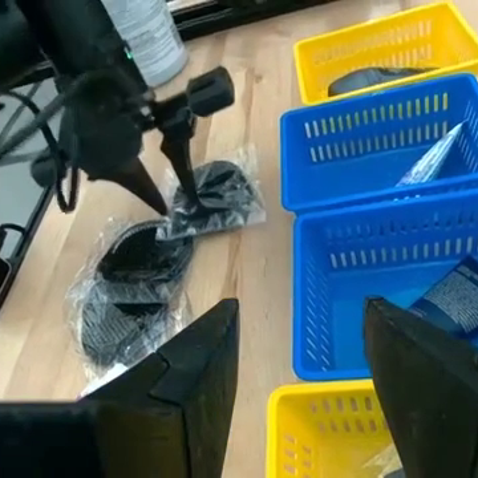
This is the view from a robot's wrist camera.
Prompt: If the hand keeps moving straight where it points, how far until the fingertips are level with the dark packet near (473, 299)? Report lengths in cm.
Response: Still 13.7 cm.

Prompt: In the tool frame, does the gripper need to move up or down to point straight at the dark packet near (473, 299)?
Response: In the gripper's own frame, the vertical direction toward the dark packet near (473, 299) is down.

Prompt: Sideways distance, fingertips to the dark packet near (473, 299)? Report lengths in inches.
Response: For the dark packet near (473, 299): 4.8 in right.

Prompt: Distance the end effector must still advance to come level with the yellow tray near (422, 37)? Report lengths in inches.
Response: I'd say 14.6 in.

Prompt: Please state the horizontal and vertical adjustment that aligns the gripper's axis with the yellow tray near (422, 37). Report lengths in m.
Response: The in-plane displacement from the gripper axis to the yellow tray near (422, 37) amounts to 0.152 m right and 0.096 m up.

